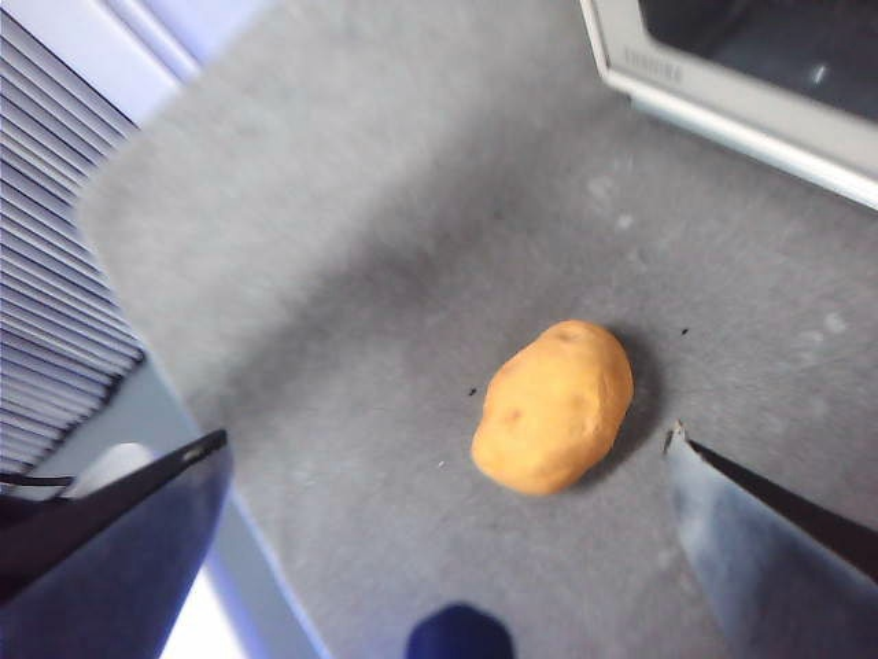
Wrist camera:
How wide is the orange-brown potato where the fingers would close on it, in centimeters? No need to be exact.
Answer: 7 centimetres
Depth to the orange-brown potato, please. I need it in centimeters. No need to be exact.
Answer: 29 centimetres
